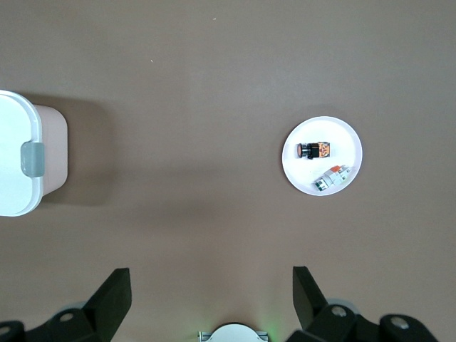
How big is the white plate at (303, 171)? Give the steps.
Actual size ≈ 18.6 cm
Opposite edges: (282, 156), (362, 156)
Size in the image = 362 − 282 = 80 px
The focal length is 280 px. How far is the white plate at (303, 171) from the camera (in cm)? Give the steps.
Depth = focal length × actual size / size in the image = 280 × 18.6 / 80 = 65.1 cm
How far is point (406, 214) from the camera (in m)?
0.672
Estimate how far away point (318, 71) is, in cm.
61.8
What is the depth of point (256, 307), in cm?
72.5
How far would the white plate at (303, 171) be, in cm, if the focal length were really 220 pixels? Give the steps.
Depth = focal length × actual size / size in the image = 220 × 18.6 / 80 = 51.2 cm
